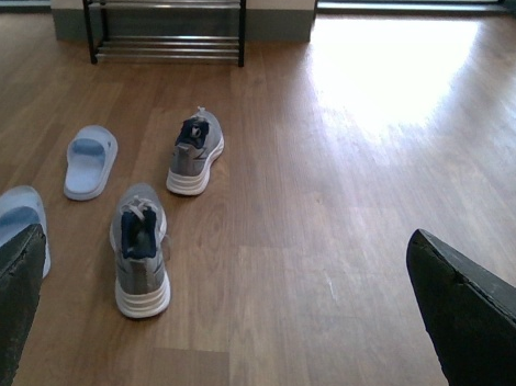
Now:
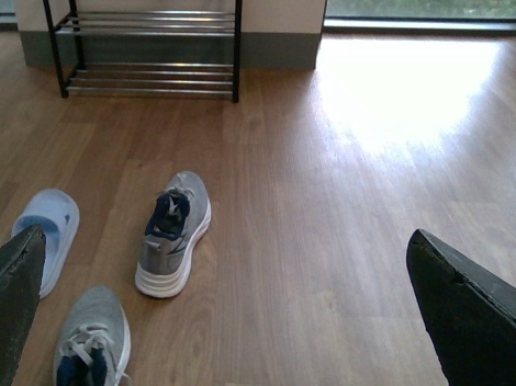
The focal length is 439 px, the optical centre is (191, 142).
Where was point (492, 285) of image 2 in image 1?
on the gripper
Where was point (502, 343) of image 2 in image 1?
on the gripper
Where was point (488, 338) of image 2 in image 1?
on the gripper
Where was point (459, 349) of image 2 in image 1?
on the gripper
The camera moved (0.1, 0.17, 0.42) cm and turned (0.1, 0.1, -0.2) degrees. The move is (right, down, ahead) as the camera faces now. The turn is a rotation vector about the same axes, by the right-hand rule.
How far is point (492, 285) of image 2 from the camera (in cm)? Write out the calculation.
Same point in image 1: it moves with the camera, so can't triangulate
Depth by eye ≈ 7.9 cm
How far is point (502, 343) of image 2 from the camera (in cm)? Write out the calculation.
Same point in image 1: it moves with the camera, so can't triangulate
Depth by eye ≈ 7.3 cm
